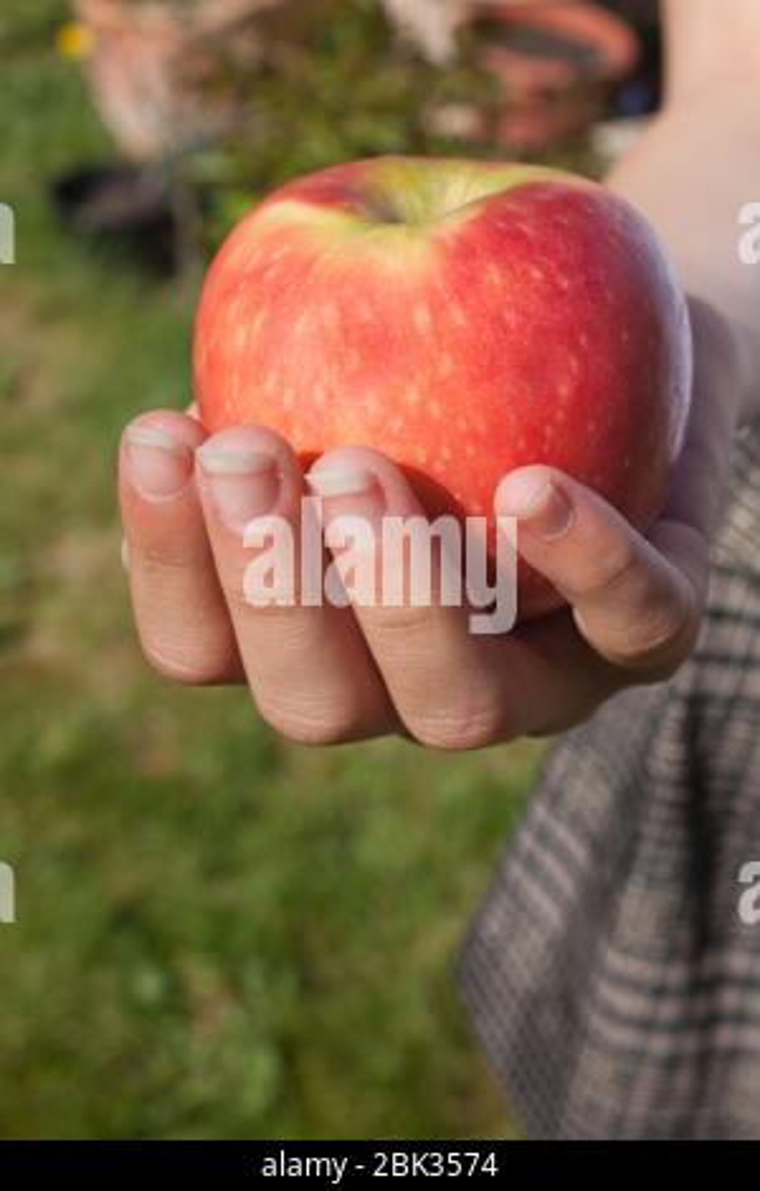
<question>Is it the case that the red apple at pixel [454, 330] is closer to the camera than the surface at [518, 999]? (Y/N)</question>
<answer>Y.</answer>
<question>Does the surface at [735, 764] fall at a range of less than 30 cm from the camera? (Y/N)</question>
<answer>N.</answer>
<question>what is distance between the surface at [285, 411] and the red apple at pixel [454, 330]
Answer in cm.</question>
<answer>2.9 cm.</answer>
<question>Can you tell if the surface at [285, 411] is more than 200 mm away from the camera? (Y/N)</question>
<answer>Y.</answer>
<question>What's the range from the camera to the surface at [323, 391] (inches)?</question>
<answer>15.5 in.</answer>
